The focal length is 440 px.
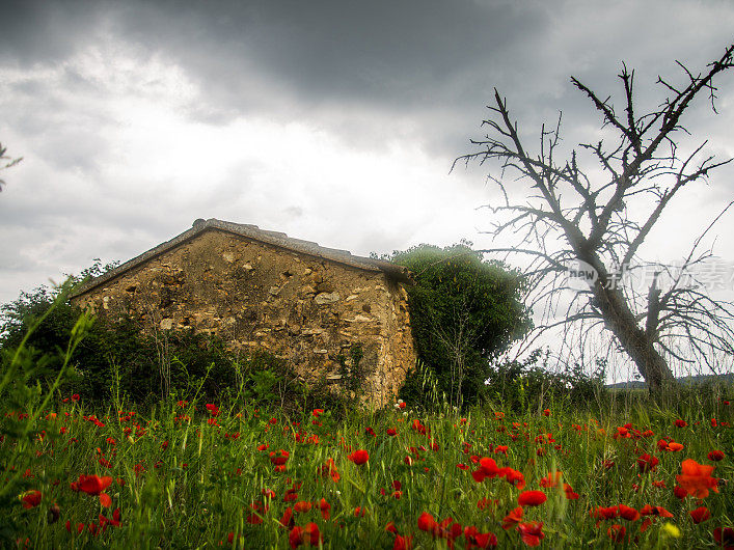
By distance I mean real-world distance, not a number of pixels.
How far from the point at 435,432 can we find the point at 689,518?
1.44 meters

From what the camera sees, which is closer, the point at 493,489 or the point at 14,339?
the point at 493,489

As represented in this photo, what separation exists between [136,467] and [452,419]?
222 cm

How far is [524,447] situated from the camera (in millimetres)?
3259

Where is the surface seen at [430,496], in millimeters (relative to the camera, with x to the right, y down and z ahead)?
(264, 919, 1830)

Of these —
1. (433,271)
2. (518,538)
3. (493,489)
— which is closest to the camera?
(518,538)

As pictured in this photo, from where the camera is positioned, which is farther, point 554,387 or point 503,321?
point 503,321

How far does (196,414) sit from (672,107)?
9610 mm

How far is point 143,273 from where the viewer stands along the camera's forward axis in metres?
9.66

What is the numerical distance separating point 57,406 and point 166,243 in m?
4.41

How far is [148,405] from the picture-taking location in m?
7.96

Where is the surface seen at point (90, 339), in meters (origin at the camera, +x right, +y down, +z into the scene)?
(-5.33, 1.26, 8.77)

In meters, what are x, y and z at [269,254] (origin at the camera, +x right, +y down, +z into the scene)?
(-1.96, -0.40, 9.03)

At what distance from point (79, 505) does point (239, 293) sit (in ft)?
22.8

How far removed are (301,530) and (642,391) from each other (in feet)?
23.4

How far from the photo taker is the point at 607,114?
7833mm

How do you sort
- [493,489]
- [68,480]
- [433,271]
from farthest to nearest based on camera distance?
1. [433,271]
2. [68,480]
3. [493,489]

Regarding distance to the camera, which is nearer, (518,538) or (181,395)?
(518,538)

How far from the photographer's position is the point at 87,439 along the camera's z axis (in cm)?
353

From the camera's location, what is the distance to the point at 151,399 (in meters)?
8.06

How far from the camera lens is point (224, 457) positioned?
6.06 ft

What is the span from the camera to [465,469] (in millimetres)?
2228

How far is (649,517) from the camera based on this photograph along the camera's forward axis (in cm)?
158
